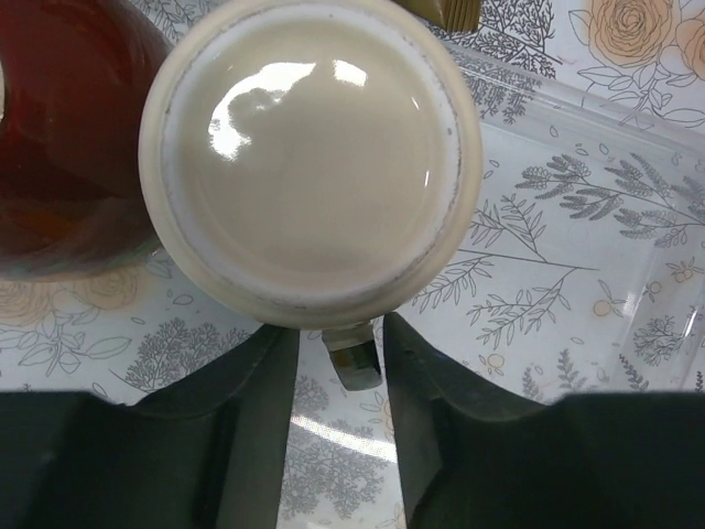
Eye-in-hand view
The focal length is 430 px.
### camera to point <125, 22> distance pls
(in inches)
Approx. 4.9 in

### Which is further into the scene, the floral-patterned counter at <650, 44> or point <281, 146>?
The floral-patterned counter at <650, 44>

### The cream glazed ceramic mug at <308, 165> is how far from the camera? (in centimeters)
Approx. 9.9 cm

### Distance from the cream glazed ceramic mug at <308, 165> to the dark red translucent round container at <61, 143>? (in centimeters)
Approx. 6.1 cm

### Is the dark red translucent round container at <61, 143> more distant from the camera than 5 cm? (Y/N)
Y

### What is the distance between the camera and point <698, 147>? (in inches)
Approx. 7.6 in

